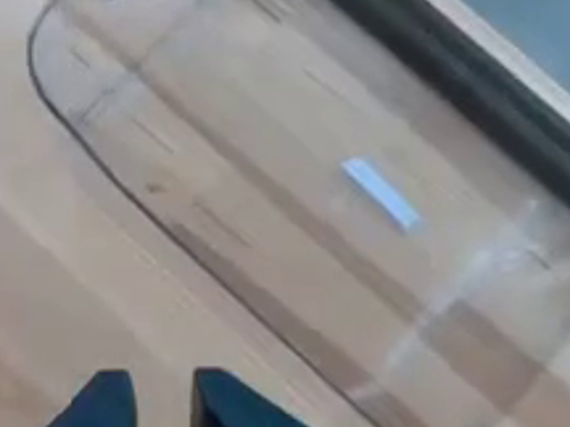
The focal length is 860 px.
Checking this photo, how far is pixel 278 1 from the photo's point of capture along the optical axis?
1.406 feet

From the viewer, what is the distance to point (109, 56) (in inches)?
15.83

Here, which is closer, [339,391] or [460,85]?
[339,391]

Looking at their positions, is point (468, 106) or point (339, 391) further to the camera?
point (468, 106)

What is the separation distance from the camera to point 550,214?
1.424ft

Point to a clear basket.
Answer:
[428, 296]

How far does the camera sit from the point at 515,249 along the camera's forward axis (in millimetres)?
427

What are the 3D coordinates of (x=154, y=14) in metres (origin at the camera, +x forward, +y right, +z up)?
(0.412, -0.063, 0.096)

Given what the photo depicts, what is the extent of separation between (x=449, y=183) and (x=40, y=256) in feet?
0.634

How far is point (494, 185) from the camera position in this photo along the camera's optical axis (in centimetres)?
43.1

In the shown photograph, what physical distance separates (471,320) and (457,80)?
111 millimetres

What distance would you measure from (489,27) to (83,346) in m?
0.246

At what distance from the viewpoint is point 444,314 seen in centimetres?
41.1

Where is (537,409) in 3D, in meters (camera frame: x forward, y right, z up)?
(0.411, 0.109, -0.089)

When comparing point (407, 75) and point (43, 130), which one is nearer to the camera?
point (43, 130)

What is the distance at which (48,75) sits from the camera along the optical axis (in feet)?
1.289

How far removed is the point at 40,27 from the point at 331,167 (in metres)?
0.152

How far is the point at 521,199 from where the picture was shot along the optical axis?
0.433 meters
